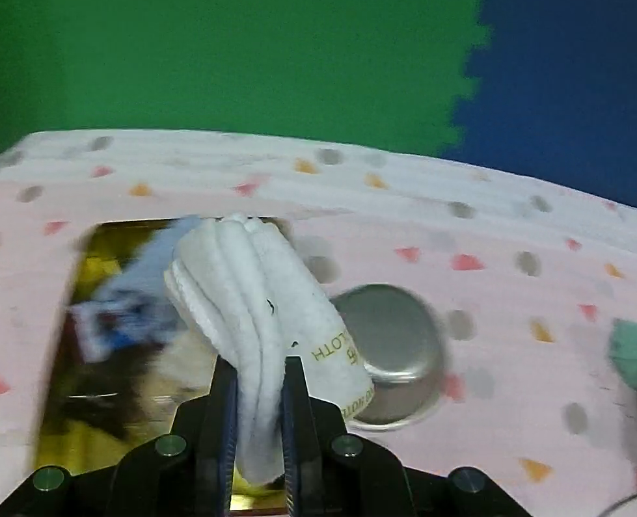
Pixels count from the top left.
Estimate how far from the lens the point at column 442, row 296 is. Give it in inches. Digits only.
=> 14.5
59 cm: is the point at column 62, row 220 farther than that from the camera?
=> No
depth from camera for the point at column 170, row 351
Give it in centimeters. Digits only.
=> 25.0
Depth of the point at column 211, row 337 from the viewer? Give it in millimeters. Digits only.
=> 119
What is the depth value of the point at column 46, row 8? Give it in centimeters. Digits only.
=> 36.7
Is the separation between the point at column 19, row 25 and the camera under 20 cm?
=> No
